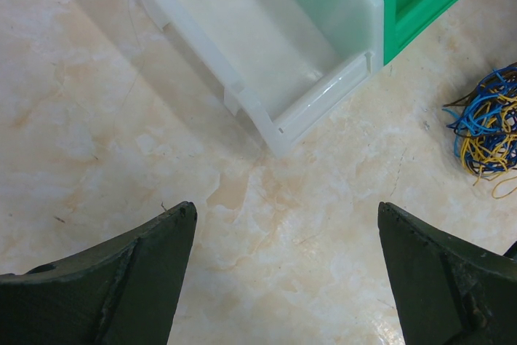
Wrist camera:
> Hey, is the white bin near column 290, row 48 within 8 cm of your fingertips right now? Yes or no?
No.
